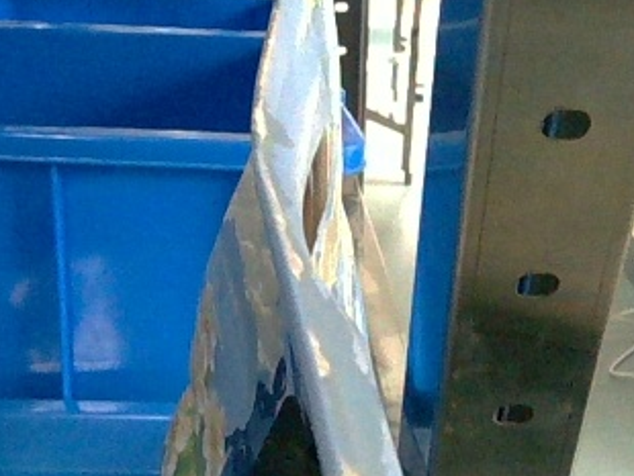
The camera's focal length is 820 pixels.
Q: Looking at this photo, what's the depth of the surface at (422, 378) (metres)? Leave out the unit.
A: 0.285
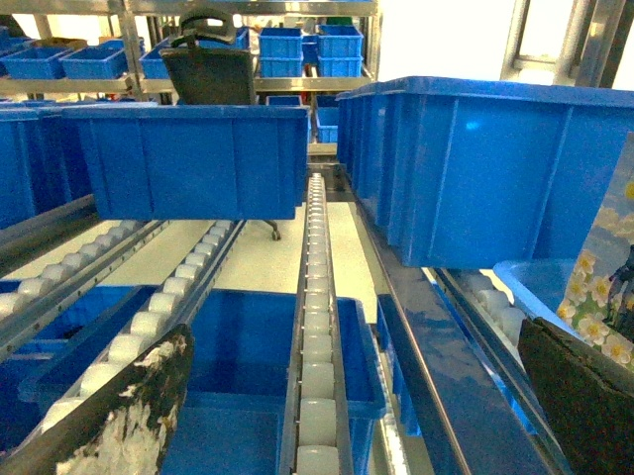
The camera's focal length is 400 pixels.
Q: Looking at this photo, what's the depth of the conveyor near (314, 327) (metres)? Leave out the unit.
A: 0.340
